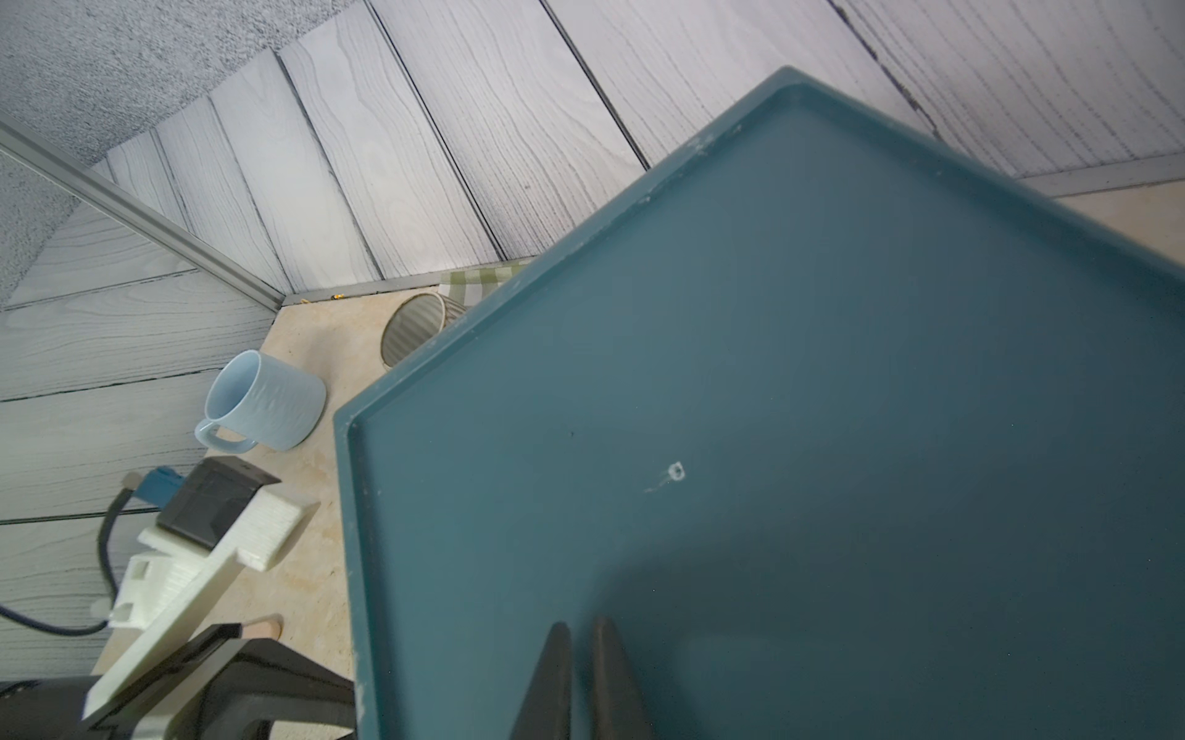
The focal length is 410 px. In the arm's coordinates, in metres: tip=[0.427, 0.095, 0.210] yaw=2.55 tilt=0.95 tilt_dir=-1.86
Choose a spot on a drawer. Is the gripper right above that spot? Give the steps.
Drawer: at (770, 417)
Spot straight below the gripper: (611, 623)
Gap right in the picture: about 0.041 m
Gap up in the picture: about 0.043 m
Picture right, in the arm's axes = (cos(yaw), sin(yaw)) = (cos(2.55), sin(2.55)) = (-0.830, 0.558)
Picture up, in the arm's axes = (-sin(yaw), cos(yaw)) = (-0.558, -0.830)
Move = gap right * picture right + gap up * picture up = 0.041 * (-0.830, 0.558) + 0.043 * (-0.558, -0.830) = (-0.058, -0.013) m
New position = tip + move = (0.427, 0.095) + (-0.058, -0.013) = (0.369, 0.082) m
Distance to move = sqrt((-0.058)^2 + (-0.013)^2) = 0.059 m
Lined up (within 0.02 m)? 0.059 >= 0.02, so no
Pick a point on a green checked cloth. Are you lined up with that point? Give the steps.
Green checked cloth: at (477, 282)
Spot straight below the gripper: (611, 623)
Gap right in the picture: about -0.225 m
Gap up in the picture: about 0.291 m
Picture right, in the arm's axes = (cos(yaw), sin(yaw)) = (cos(2.55), sin(2.55)) = (-0.830, 0.558)
Picture up, in the arm's axes = (-sin(yaw), cos(yaw)) = (-0.558, -0.830)
Move = gap right * picture right + gap up * picture up = -0.225 * (-0.830, 0.558) + 0.291 * (-0.558, -0.830) = (0.024, -0.367) m
New position = tip + move = (0.427, 0.095) + (0.024, -0.367) = (0.451, -0.272) m
Distance to move = sqrt(0.024^2 + (-0.367)^2) = 0.368 m
Lined up (within 0.02 m)? 0.368 >= 0.02, so no
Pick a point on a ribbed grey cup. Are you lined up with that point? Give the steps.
Ribbed grey cup: at (416, 330)
Spot straight below the gripper: (611, 623)
Gap right in the picture: about -0.262 m
Gap up in the picture: about 0.221 m
Picture right, in the arm's axes = (cos(yaw), sin(yaw)) = (cos(2.55), sin(2.55)) = (-0.830, 0.558)
Picture up, in the arm's axes = (-sin(yaw), cos(yaw)) = (-0.558, -0.830)
Move = gap right * picture right + gap up * picture up = -0.262 * (-0.830, 0.558) + 0.221 * (-0.558, -0.830) = (0.094, -0.330) m
New position = tip + move = (0.427, 0.095) + (0.094, -0.330) = (0.521, -0.235) m
Distance to move = sqrt(0.094^2 + (-0.330)^2) = 0.343 m
Lined up (within 0.02 m)? 0.343 >= 0.02, so no
